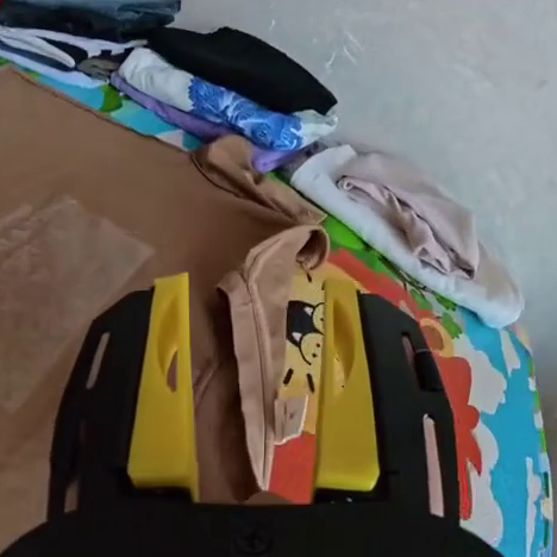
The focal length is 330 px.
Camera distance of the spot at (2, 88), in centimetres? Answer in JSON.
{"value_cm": 43}
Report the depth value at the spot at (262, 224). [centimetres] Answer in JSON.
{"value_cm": 45}
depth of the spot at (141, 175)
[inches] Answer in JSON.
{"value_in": 17}
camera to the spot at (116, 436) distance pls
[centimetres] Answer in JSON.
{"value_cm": 6}
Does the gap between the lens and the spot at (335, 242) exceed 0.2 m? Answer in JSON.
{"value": true}
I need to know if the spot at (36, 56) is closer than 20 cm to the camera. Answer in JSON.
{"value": false}
